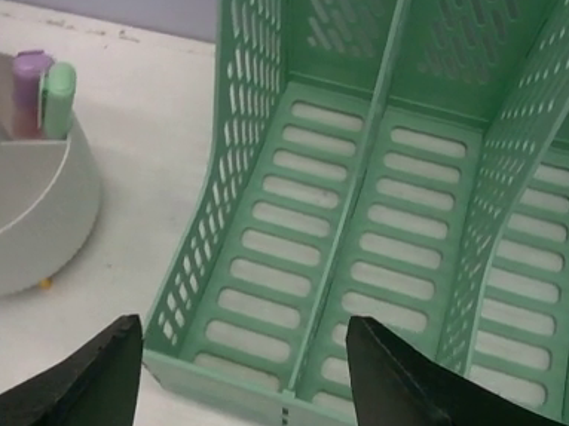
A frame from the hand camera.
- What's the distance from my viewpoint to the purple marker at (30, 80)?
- Roughly 0.324 meters.
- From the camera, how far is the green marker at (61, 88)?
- Approximately 0.305 meters.
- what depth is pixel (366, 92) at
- Roughly 0.460 meters from the viewpoint.
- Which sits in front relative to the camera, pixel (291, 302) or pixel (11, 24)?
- That would be pixel (291, 302).
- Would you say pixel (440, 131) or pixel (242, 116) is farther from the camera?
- Pixel (440, 131) sits farther back.
